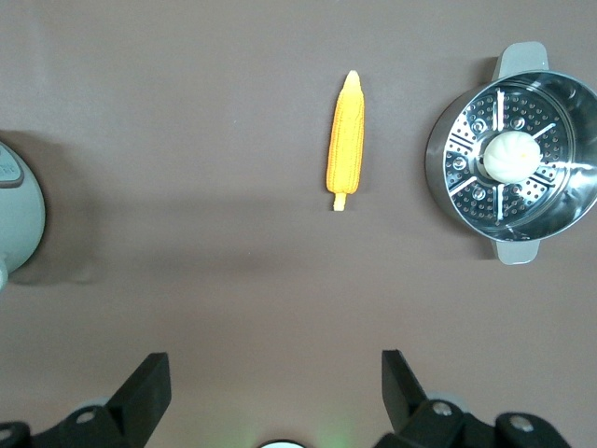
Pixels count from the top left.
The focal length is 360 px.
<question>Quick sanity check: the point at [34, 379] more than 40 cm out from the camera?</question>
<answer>Yes.</answer>
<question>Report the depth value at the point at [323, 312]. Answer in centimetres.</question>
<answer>Looks like 62.5 cm.</answer>
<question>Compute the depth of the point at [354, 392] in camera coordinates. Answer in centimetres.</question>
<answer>65.5 cm.</answer>
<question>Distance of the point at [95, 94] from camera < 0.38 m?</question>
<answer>No.</answer>
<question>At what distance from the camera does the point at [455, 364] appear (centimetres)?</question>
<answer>It's roughly 64.2 cm from the lens.</answer>
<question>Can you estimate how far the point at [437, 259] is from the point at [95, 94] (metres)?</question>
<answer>Somewhere around 0.610 m.</answer>
